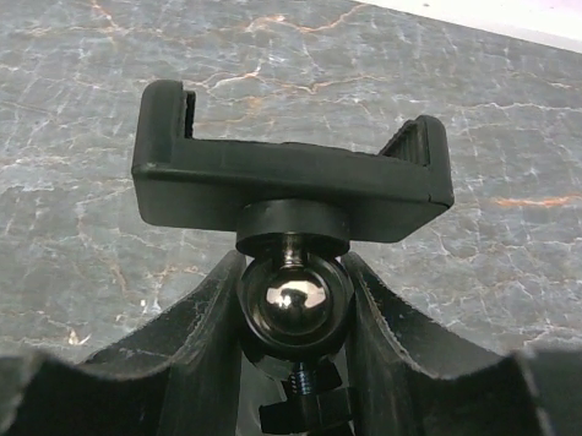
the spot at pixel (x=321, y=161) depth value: 0.104 m
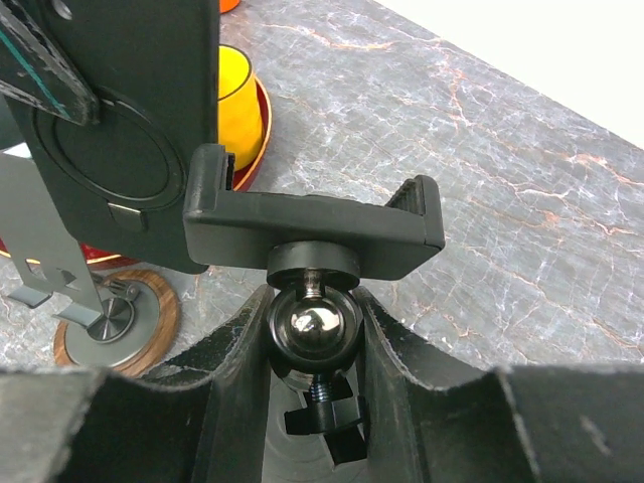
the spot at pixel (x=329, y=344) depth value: 0.104 m
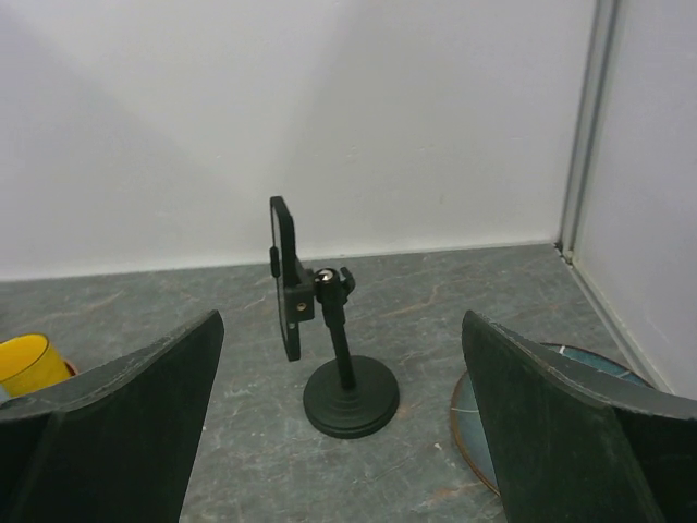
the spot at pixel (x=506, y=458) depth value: 0.111 m
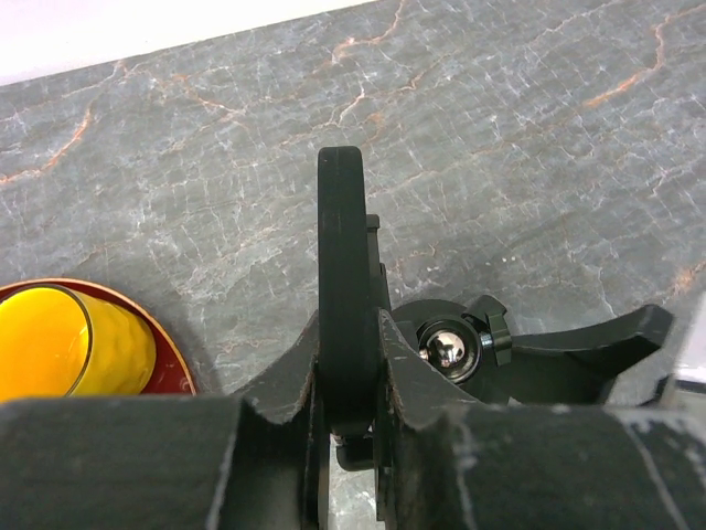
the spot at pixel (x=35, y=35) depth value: 0.447 m
